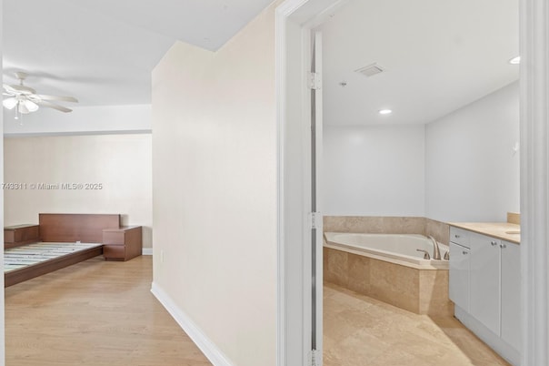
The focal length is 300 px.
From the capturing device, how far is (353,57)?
2.40 m

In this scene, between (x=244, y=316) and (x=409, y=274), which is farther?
(x=409, y=274)

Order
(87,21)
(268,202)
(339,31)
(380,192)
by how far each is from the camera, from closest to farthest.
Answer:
(268,202)
(339,31)
(87,21)
(380,192)

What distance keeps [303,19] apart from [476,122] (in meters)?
2.93

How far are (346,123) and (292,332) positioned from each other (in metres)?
3.95

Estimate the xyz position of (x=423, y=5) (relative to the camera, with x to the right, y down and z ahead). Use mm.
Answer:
(826, -988, 1684)

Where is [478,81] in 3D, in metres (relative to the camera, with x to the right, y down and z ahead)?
(1.95, -0.97, 2.88)

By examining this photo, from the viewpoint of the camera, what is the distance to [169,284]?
10.2ft

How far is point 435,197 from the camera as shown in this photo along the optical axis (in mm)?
4476

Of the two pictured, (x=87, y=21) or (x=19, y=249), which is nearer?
(x=87, y=21)

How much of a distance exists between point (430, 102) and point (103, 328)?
13.8 ft

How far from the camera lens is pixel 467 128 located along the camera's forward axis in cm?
363

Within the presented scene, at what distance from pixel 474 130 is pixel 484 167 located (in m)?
0.47

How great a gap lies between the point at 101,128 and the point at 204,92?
130 inches

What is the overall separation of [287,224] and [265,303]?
0.49 metres

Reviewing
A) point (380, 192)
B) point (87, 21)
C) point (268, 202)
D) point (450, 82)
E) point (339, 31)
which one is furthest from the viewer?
point (380, 192)

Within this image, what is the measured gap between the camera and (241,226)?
189cm

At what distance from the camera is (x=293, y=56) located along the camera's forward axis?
1.54m

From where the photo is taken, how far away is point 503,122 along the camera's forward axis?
306 cm

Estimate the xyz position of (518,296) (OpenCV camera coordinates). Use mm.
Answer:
(1642, 762, 2010)

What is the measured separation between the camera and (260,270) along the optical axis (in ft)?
5.62

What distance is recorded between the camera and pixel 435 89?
3149 mm

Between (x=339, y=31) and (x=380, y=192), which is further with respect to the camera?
(x=380, y=192)
